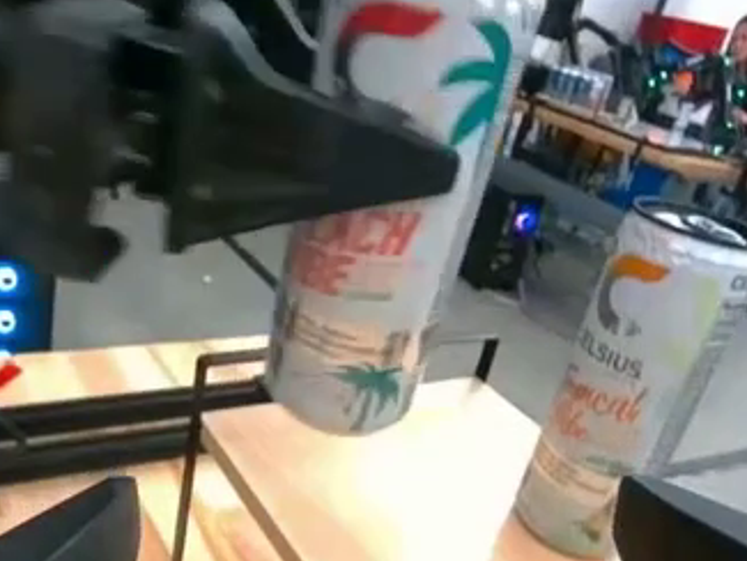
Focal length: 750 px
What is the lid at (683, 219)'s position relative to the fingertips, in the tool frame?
13.0 cm right / 1.5 cm up / 20.2 cm forward
